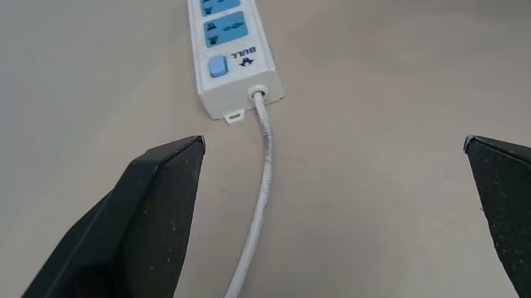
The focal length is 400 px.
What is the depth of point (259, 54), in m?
0.271
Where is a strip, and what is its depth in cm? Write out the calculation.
Position in the image: (226, 35)
Opposite edges: (192, 50), (263, 29)
Size in the image = √((263 − 192)² + (50 − 29)²) = 74 px
Physical size ≈ 5.3 cm
Distance from the camera = focal length × physical size / size in the image = 400 × 5.3 / 74 = 28.6 cm
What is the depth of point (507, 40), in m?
0.286
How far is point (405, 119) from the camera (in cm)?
26.3
